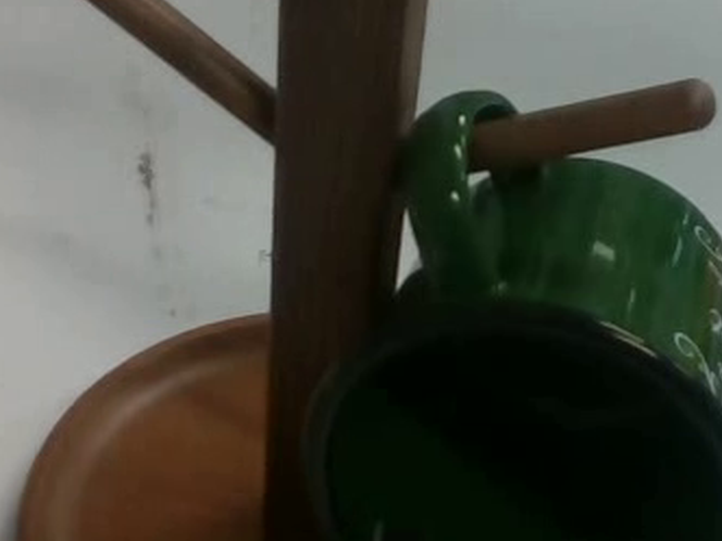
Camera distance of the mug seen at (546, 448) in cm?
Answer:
I'd say 30.2 cm.
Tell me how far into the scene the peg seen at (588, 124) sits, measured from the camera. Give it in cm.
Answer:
The peg seen at (588, 124) sits about 23.9 cm away.
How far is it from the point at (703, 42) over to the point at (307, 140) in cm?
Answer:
Best guess: 37.4 cm.
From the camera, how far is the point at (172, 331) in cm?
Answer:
Close to 42.3 cm.
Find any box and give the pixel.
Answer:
I can't tell, because I don't see any box.
